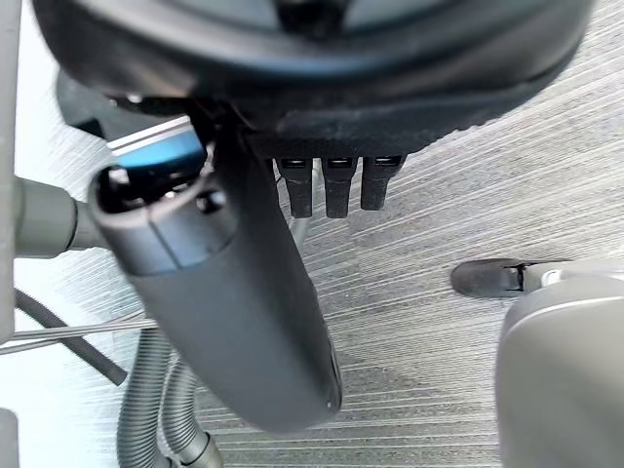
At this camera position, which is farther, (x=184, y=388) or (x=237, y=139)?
(x=184, y=388)

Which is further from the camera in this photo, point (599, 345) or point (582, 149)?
point (582, 149)

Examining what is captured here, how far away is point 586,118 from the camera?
0.481 m

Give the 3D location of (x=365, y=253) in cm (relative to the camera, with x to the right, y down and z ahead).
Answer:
(10.8, 3.6, 64.6)

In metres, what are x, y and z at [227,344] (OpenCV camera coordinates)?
(-0.018, 0.022, 0.061)

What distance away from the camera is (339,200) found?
0.531ft

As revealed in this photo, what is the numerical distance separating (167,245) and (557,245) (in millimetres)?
615

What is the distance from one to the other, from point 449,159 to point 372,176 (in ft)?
1.689

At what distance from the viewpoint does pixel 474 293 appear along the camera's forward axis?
524 millimetres

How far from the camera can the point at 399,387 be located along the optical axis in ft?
1.945

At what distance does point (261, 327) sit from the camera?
63 mm

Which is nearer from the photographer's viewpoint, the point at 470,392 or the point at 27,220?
the point at 27,220

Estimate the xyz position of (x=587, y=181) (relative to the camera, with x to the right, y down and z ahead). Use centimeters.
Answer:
(44.6, -9.2, 47.5)

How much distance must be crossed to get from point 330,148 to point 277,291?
45mm

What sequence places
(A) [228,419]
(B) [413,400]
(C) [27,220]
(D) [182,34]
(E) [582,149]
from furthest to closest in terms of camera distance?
(A) [228,419]
(B) [413,400]
(E) [582,149]
(C) [27,220]
(D) [182,34]

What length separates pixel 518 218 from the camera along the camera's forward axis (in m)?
0.517

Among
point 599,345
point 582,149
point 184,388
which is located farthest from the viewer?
point 582,149

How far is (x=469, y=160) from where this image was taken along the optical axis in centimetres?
55.9

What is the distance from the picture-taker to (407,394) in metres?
0.585

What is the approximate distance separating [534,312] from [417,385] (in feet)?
1.624

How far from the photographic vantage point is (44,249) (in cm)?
28.8

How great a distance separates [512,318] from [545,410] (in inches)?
1.91
